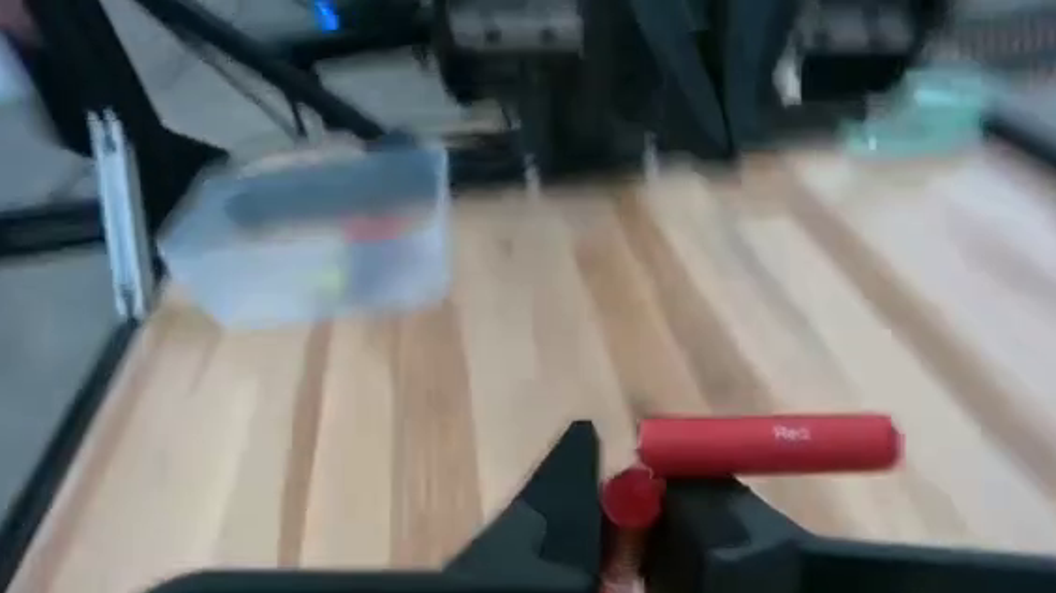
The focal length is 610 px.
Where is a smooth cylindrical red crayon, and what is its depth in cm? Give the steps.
Position in the image: (770, 444)
Edge pixels: (637, 447), (903, 442)
Size in pixels = √((903 - 637)² + (447 - 442)²) = 266 px
Physical size ≈ 3.4 cm
Depth = focal length × physical size / size in pixels = 610 × 3.4 / 266 = 7.8 cm
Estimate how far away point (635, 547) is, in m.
0.082
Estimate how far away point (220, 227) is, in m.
0.451
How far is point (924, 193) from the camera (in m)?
0.491
